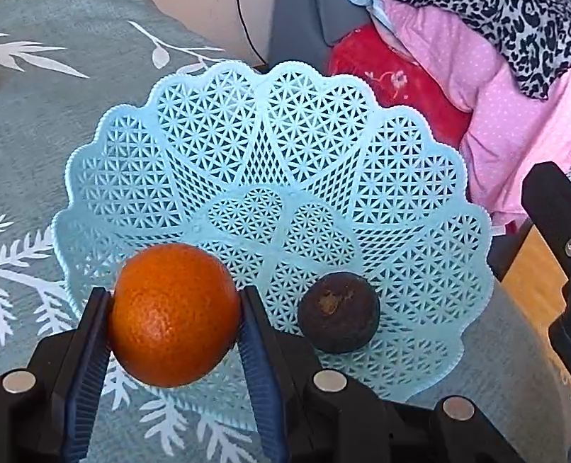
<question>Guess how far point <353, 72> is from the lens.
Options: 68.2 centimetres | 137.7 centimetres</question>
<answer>137.7 centimetres</answer>
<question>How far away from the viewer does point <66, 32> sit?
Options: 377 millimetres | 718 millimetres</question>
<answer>377 millimetres</answer>
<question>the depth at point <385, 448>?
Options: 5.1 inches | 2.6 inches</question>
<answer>2.6 inches</answer>
